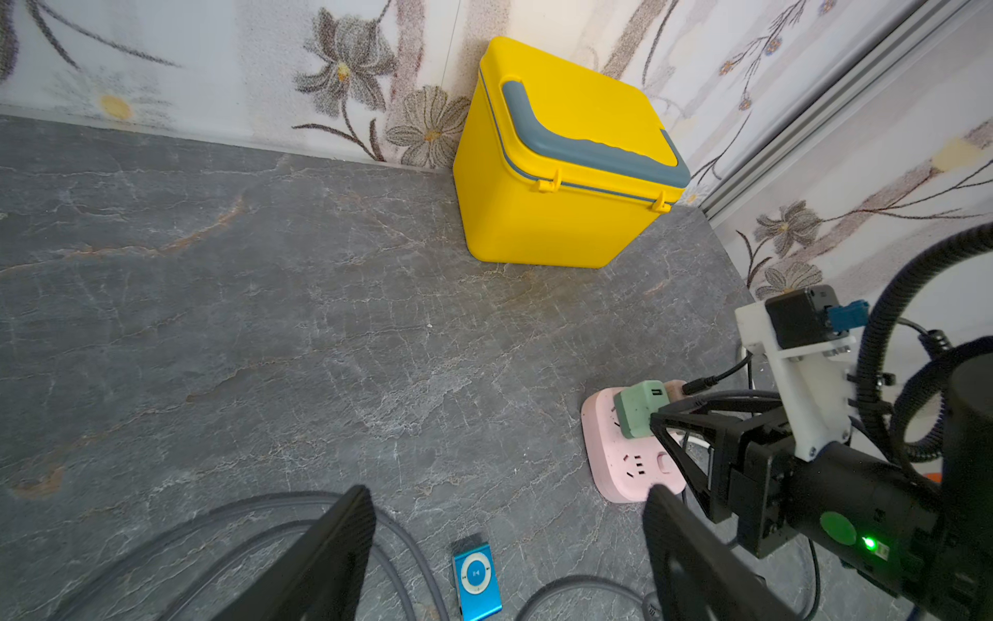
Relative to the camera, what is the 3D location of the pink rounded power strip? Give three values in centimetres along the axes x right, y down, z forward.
(11.5, 13.7, 32.2)
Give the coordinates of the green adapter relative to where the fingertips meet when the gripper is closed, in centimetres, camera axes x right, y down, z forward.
(12.5, 2.7, 22.0)
